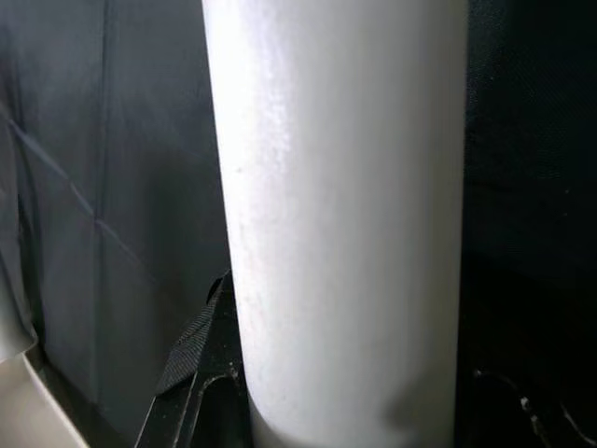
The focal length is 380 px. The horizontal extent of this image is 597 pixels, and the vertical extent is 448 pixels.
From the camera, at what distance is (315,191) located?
0.173 ft

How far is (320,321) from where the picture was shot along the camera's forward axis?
5.4 centimetres

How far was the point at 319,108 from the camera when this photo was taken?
5.2 centimetres

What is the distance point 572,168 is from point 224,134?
0.230 feet

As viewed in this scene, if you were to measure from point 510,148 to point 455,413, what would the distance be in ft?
0.182

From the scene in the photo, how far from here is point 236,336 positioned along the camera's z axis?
0.067 meters

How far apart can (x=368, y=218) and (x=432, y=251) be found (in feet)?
0.037

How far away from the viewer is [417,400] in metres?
0.057

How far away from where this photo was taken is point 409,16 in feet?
0.164

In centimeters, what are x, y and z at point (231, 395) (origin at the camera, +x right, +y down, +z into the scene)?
(-1.0, 2.8, 6.0)

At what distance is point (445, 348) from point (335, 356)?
0.058 feet

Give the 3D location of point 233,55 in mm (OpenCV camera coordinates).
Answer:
(-9, -24, 56)

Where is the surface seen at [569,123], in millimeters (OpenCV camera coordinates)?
(55, -20, 77)

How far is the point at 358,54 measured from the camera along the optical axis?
0.051 metres

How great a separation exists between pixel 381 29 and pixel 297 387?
5.2cm

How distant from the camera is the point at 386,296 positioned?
5.3 centimetres

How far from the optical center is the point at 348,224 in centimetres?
5.3
